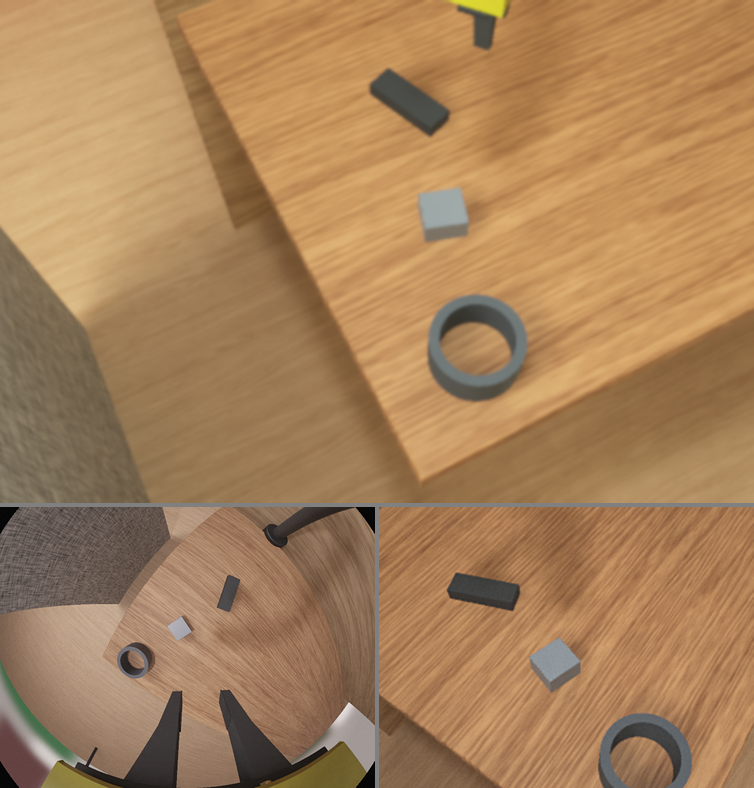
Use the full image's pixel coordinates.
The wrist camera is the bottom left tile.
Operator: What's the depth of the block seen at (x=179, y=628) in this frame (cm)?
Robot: 34.9 cm
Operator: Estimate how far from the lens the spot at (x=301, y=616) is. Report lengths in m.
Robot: 0.363 m
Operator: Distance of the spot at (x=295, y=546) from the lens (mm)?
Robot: 282 mm
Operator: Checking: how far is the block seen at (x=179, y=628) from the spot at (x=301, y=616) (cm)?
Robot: 43.7 cm
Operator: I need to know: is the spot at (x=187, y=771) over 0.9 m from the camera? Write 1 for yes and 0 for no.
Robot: 1
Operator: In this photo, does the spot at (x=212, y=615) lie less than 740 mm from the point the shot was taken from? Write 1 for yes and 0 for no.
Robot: 1
